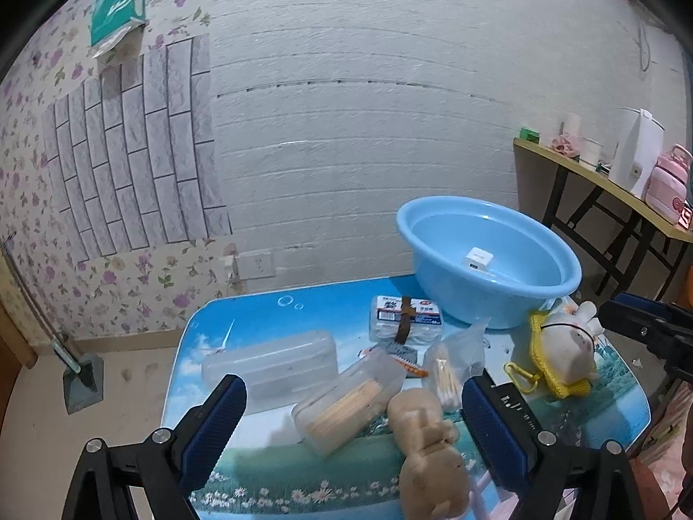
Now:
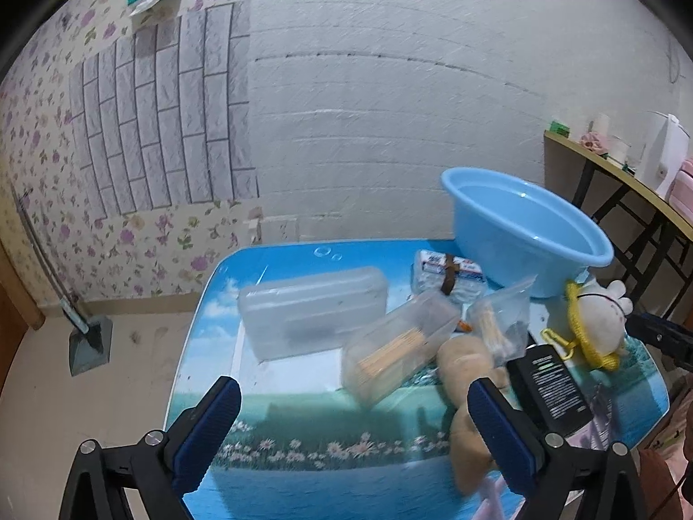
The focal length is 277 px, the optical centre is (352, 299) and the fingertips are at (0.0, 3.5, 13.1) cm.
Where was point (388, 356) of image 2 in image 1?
[343, 409]
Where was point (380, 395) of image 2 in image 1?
[337, 446]
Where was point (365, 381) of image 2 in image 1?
[322, 434]
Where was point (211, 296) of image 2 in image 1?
[185, 353]
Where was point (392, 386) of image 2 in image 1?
[347, 437]
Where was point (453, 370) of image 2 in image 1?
[401, 424]
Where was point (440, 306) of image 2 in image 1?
[390, 361]
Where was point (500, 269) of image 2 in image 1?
[459, 306]
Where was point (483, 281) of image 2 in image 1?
[440, 323]
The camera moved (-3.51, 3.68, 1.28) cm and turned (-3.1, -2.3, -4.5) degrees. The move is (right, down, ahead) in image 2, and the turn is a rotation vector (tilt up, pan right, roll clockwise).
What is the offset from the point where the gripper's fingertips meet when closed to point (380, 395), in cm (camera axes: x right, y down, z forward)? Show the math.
In image 1: (337, 446)
Lens distortion: too large to triangulate
Depth by eye ≈ 19.6 cm
Right of the camera ≈ 2.1 cm
Down from the camera ≈ 7.1 cm
From the fingertips = (right, down, depth) − fingertips = (2.1, 7.1, 19.6) − (0.0, 3.5, 13.1) = (2.1, 3.6, 6.5) cm
If I closed now, would that point be between the fingertips? no
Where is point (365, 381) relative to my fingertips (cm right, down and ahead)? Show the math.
In image 1: (322, 434)
Lens distortion: too large to triangulate
Depth by eye ≈ 18.1 cm
Right of the camera ≈ 0.9 cm
Down from the camera ≈ 5.5 cm
From the fingertips = (right, down, depth) − fingertips = (0.9, 5.5, 18.1) − (0.0, 3.5, 13.1) = (0.9, 2.0, 5.0) cm
If I closed now, would that point be between the fingertips? no
